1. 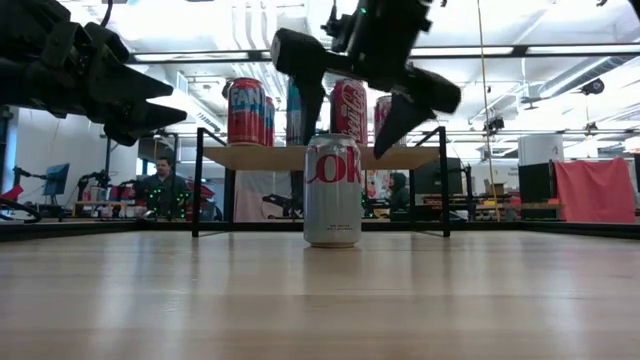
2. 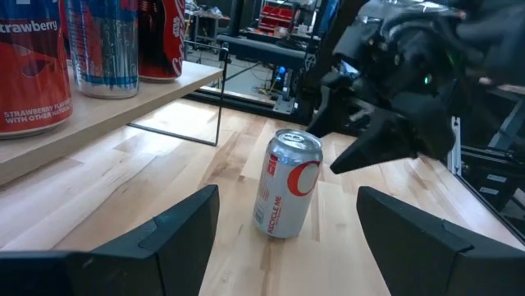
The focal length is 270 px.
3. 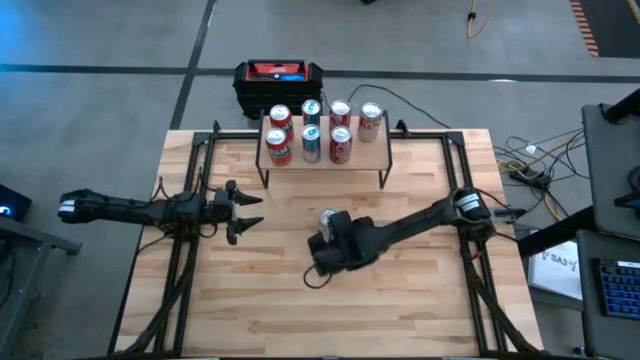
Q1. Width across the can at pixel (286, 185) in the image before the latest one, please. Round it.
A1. 0.06 m

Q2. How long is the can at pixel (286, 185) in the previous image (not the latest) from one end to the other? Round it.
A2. 0.13 m

